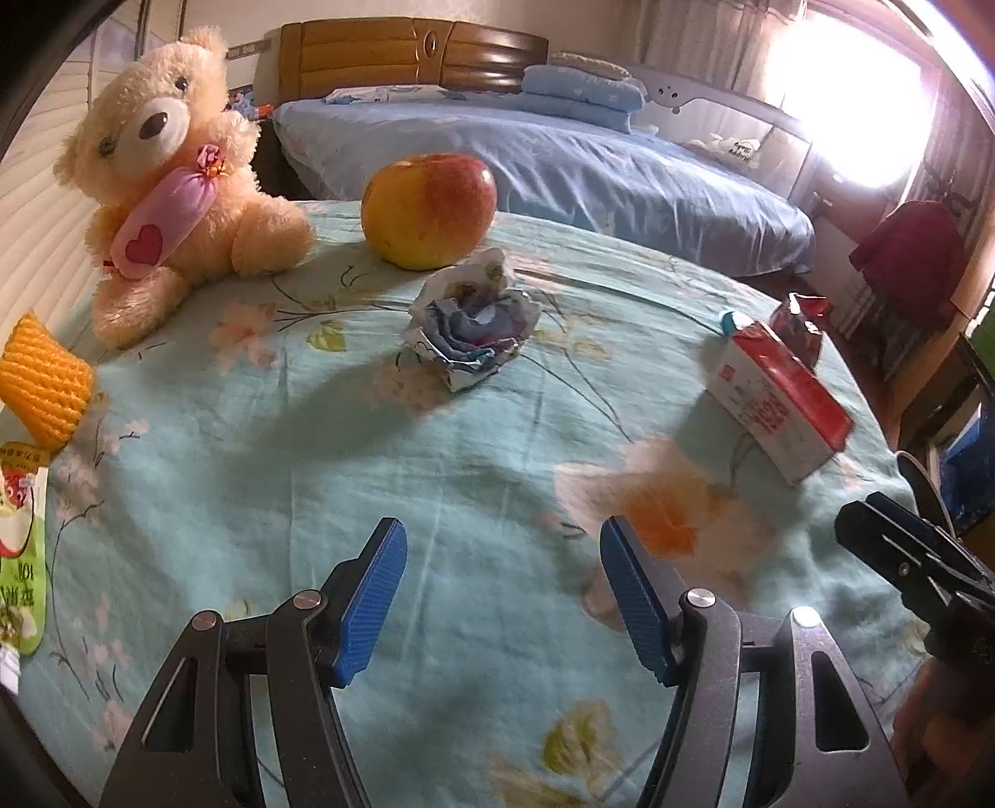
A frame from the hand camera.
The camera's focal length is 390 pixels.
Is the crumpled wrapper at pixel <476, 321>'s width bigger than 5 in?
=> no
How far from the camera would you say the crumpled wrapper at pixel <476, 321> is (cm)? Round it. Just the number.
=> 17
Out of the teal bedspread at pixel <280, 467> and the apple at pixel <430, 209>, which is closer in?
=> teal bedspread
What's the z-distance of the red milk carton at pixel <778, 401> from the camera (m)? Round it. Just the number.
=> 0.16
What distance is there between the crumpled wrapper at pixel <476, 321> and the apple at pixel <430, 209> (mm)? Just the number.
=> 98
